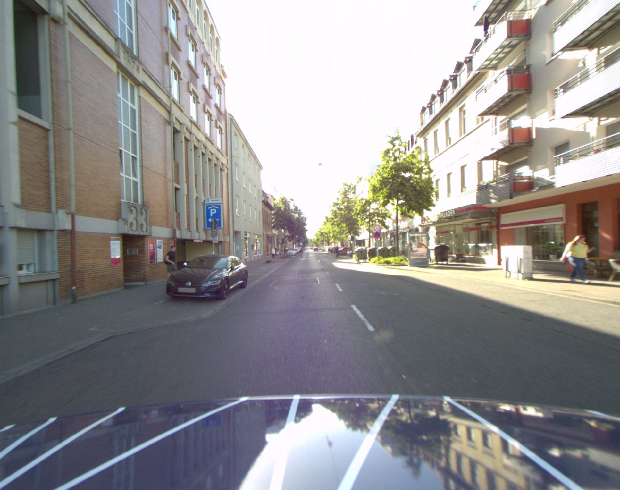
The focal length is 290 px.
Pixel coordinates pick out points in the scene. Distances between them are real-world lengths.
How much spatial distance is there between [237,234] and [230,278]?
64.6 ft

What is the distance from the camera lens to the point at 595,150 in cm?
1263

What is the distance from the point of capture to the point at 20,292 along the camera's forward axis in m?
6.75

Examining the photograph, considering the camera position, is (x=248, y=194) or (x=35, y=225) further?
(x=248, y=194)

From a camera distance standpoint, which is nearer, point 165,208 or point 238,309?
point 238,309

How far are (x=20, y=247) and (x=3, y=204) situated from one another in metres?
1.30

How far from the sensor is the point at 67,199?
25.7 ft

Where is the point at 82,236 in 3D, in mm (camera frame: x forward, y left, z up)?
(8572, 6938, 243)

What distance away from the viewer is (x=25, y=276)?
7.21 metres

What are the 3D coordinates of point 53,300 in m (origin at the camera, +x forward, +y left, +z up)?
(7.56, 6.98, -1.51)

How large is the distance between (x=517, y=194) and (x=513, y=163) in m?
2.78

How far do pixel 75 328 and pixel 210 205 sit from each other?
12812 mm

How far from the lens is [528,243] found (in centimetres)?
1829

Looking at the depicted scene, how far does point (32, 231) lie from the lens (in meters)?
7.06

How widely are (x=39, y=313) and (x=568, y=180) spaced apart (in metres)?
18.7

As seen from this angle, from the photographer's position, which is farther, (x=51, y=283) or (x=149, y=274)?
(x=149, y=274)

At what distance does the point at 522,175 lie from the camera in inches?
686

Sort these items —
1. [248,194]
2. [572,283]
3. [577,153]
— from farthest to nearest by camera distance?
[248,194]
[577,153]
[572,283]

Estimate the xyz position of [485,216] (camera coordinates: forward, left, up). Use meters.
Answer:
(19.43, -11.24, 1.81)

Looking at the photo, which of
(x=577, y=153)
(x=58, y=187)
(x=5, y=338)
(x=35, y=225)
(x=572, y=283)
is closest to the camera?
(x=5, y=338)

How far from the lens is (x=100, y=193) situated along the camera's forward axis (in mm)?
9358

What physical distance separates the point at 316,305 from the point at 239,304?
100 inches

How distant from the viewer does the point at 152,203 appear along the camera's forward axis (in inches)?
495
